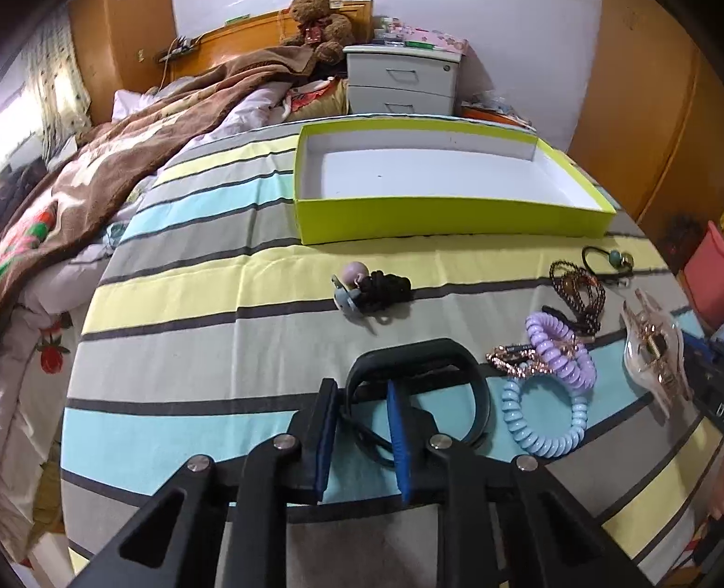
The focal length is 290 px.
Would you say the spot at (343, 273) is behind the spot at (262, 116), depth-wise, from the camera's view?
no
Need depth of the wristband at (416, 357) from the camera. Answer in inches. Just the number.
4.8
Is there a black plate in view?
no
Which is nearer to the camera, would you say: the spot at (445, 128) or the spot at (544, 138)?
spot at (445, 128)
